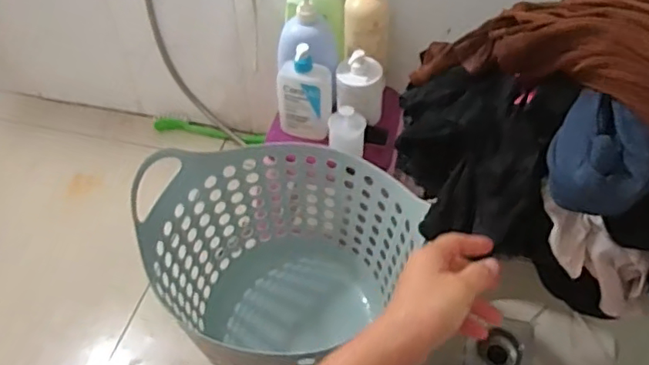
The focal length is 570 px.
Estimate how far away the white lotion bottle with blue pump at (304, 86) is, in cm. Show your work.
Edge pixels: (304, 42), (304, 141)
True size ≈ 17.4 cm
Size in the image = 141 − 42 = 99 px
Depth = focal length × true size ÷ size in the image = 570 × 17.4 ÷ 99 = 100.2 cm
